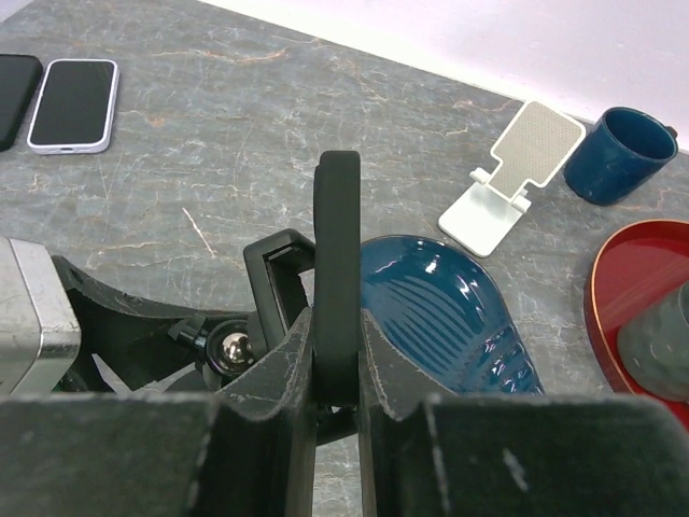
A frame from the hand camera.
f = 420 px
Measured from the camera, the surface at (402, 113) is 559mm away.
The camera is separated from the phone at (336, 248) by 116mm.
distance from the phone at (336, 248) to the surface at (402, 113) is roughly 489mm
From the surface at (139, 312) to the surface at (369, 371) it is 143mm.
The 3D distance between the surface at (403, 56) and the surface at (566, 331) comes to 454mm.
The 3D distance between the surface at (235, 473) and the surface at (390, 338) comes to 337mm.
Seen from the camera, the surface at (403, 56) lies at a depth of 631mm.
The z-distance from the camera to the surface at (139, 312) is 193mm.
